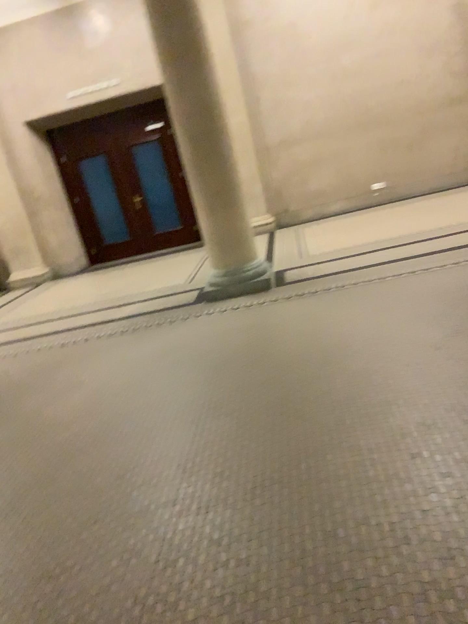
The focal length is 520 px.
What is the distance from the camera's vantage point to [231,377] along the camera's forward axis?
11.3 feet

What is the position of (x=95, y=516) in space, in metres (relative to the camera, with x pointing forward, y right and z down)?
(2.33, -0.62, 0.95)

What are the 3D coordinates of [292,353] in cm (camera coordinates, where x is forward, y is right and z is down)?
(358, 41, 33)

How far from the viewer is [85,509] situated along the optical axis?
2404 millimetres

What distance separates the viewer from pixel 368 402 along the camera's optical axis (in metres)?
2.68

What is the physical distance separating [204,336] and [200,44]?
2765 millimetres

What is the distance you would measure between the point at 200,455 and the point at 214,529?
579 millimetres

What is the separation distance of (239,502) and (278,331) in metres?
2.03

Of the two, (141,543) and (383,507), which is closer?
(383,507)

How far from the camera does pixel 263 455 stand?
246 centimetres

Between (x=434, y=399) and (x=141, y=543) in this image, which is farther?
(x=434, y=399)

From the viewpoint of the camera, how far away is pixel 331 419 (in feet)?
8.59

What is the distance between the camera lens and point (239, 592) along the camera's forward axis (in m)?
1.72

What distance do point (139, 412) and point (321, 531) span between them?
1.68 meters

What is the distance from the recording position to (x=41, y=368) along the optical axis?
473cm

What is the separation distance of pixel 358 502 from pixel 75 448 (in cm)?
174

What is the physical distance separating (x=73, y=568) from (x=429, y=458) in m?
1.49

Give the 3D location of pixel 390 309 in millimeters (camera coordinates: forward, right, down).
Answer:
(3873, 1172, 33)

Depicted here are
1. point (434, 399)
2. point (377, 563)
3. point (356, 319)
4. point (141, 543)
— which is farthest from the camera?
point (356, 319)

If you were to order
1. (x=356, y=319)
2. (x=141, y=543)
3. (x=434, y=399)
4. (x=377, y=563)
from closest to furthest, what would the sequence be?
(x=377, y=563) < (x=141, y=543) < (x=434, y=399) < (x=356, y=319)

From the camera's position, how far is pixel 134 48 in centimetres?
495

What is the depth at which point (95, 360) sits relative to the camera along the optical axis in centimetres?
455
